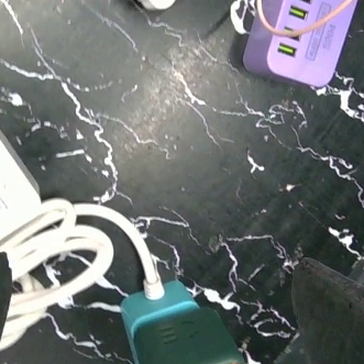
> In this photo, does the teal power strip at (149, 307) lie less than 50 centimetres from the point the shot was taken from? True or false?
true
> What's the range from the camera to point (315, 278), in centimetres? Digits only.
12.9
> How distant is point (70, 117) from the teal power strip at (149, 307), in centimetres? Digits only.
13.2
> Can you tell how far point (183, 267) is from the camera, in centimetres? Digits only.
33.9
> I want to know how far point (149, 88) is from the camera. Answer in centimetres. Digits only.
30.0
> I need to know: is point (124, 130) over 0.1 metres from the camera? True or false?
true
